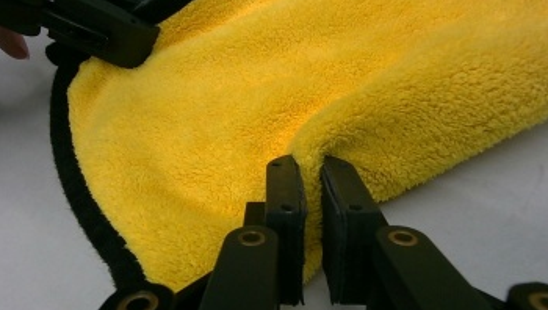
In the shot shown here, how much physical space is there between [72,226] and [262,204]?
3.88 inches

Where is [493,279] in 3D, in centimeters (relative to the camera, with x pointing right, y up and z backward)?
(6.3, -3.6, -9.6)

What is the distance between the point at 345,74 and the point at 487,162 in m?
0.056

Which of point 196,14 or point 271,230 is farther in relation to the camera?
point 196,14

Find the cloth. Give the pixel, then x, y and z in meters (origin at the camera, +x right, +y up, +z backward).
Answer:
[299, 74], at (0.009, 0.029, -0.121)

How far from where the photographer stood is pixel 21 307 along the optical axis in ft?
0.418

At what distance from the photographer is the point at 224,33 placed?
0.483 feet

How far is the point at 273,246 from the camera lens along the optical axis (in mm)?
64

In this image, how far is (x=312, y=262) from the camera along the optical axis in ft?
0.294

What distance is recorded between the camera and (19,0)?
0.127 meters

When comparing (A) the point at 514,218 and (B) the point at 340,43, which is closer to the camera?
(A) the point at 514,218

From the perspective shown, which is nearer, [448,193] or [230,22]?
[448,193]

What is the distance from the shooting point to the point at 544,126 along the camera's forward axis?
0.113m

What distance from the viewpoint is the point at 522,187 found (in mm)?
105

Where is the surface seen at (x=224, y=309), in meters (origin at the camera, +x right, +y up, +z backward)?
(-0.007, -0.022, -0.049)

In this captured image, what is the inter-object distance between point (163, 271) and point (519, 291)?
7.9cm

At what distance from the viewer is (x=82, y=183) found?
0.130 meters

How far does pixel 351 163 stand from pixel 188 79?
0.084 meters
